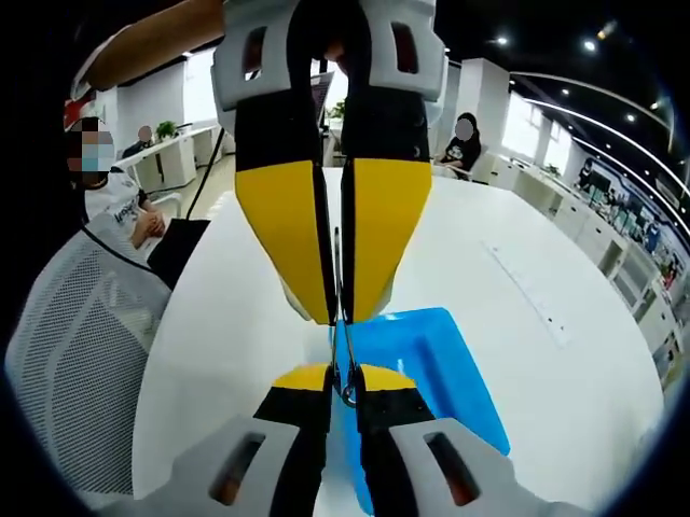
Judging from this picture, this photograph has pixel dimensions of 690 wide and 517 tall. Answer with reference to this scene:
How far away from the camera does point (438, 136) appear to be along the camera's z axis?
362.3 centimetres

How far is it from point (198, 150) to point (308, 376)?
434.0 centimetres

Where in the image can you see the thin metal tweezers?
[340, 324]

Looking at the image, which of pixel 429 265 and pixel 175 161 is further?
pixel 175 161

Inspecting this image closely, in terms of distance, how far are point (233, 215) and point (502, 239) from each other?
627mm

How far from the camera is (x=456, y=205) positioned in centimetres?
58.7

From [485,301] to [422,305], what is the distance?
4.47 inches

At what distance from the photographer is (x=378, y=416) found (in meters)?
0.064

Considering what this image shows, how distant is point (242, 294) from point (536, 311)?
1.523 ft

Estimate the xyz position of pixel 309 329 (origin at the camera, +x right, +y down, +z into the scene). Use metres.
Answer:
(-0.042, 0.075, 0.249)

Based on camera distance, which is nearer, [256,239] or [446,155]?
[256,239]

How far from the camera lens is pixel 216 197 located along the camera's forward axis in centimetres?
223.5

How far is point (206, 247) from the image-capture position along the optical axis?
0.348 metres

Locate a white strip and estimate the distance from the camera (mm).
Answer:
[529, 288], 331 mm

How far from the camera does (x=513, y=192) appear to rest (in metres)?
2.303

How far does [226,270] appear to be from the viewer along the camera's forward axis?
308mm

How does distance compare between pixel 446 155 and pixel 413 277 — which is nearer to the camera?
pixel 413 277

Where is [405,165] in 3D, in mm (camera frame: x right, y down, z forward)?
(15, -25, 54)

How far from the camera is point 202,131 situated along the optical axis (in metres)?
2.707
